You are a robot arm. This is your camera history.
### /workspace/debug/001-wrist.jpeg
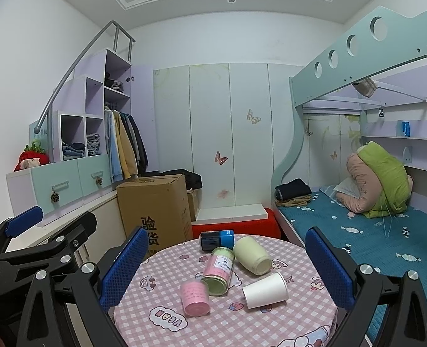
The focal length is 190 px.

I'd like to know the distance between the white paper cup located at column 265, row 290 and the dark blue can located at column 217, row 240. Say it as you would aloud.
Twenty-seven centimetres

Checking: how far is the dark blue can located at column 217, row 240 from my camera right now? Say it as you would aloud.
Fifty-eight centimetres

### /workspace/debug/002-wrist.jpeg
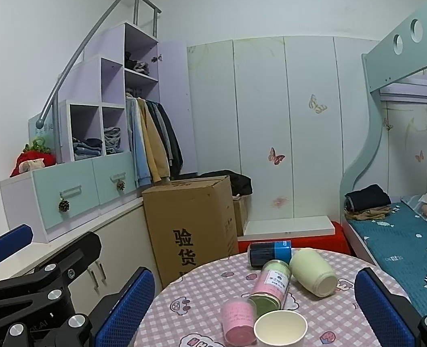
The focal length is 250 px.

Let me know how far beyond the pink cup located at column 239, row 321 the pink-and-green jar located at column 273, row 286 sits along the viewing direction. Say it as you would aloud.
Seven centimetres

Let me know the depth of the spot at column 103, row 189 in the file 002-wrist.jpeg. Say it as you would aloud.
One hundred twenty centimetres

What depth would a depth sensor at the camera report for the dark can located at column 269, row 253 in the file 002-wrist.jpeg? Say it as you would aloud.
Fifty-eight centimetres

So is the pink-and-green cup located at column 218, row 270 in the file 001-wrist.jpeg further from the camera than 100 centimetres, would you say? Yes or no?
No

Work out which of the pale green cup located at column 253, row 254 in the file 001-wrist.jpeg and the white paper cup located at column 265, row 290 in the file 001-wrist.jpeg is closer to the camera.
The white paper cup

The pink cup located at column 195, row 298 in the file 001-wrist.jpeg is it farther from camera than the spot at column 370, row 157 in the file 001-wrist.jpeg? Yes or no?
No

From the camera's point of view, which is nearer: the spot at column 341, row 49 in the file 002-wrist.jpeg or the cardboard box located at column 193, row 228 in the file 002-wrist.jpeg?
The cardboard box located at column 193, row 228 in the file 002-wrist.jpeg

